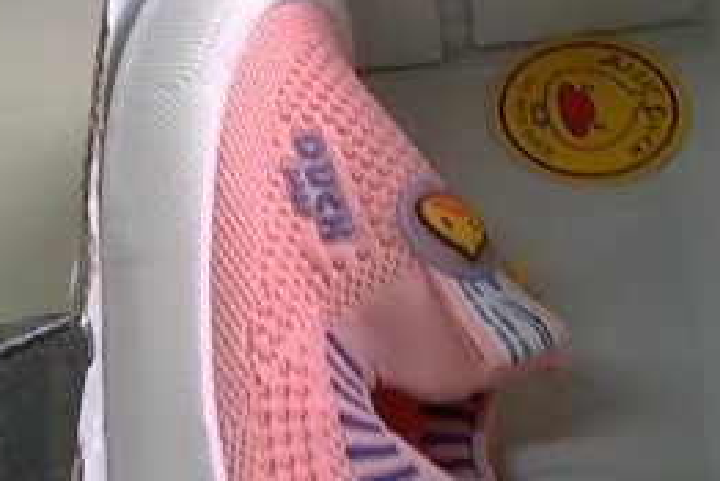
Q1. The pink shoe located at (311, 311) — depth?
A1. 19.1 cm.

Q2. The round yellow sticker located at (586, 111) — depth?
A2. 25.7 cm.

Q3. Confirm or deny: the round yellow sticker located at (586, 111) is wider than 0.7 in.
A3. Yes.

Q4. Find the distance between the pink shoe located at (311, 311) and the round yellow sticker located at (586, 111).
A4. 10.3 cm.

